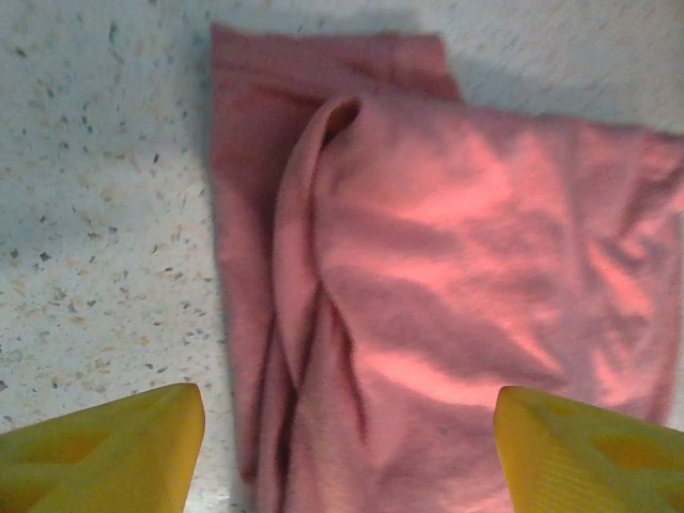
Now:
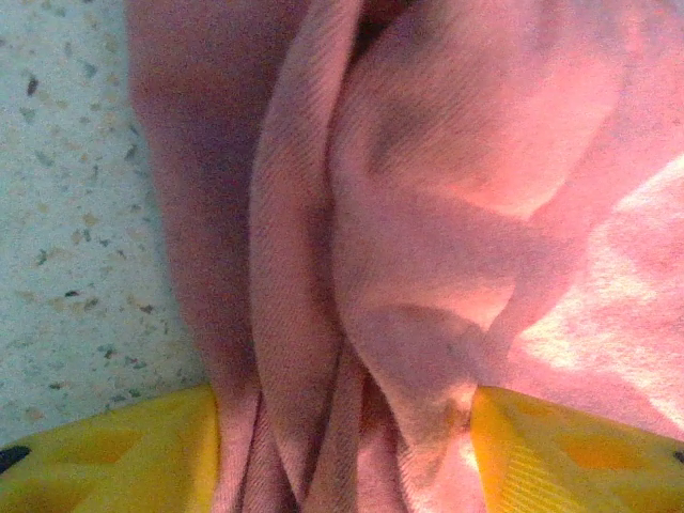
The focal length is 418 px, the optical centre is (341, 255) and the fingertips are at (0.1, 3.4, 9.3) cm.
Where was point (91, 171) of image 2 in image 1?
[182, 202]
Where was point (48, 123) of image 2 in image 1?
[163, 176]
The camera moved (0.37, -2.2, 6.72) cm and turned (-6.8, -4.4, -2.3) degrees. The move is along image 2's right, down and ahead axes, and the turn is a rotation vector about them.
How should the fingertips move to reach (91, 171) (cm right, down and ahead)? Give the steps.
Same point in image 1: (182, 202)
Lens distortion: small
Corrected for the turn = (182, 202) rotated by (6.8, 4.4, 2.3) degrees = (218, 147)
Disparity in x = 218 - 91 = 127 px
Pixels from centre = 218 - 341 = -123 px
Depth = (focal length * move right - pixels from centre * move ahead) / disparity = (418 * 0.37 - (-123) * 6.72) / 127 = (154.66 - (-826.56)) / 127 = 981.22 / 127 = 7.7 cm
Right of the camera = (x - centre x) * depth / focal length = (91 - 341) * 7.7 / 418 = -4.6 cm
Down from the camera = (y - centre y) * depth / focal length = (171 - 255) * 7.7 / 418 = -1.5 cm
From the fingertips = (right, down, depth) - fingertips = (-4.6, -1.5, 7.7) - (0.1, 3.4, 9.3) = (-4.7, -4.9, -1.6) cm
Between the fingers? no
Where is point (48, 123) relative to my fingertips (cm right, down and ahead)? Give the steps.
Same point in image 1: (163, 176)
Lens distortion: small
Corrected for the turn = (163, 176) rotated by (6.8, 4.4, 2.3) degrees = (199, 120)
Disparity in x = 199 - 48 = 151 px
Pixels from centre = 199 - 341 = -142 px
Depth = (focal length * move right - pixels from centre * move ahead) / disparity = (418 * 0.37 - (-142) * 6.72) / 151 = (154.66 - (-954.24)) / 151 = 1108.9 / 151 = 7.3 cm
Right of the camera = (x - centre x) * depth / focal length = (48 - 341) * 7.3 / 418 = -5.1 cm
Down from the camera = (y - centre y) * depth / focal length = (123 - 255) * 7.3 / 418 = -2.3 cm
From the fingertips = (right, down, depth) - fingertips = (-5.1, -2.3, 7.3) - (0.1, 3.4, 9.3) = (-5.2, -5.7, -2.0) cm
Between the fingers? no
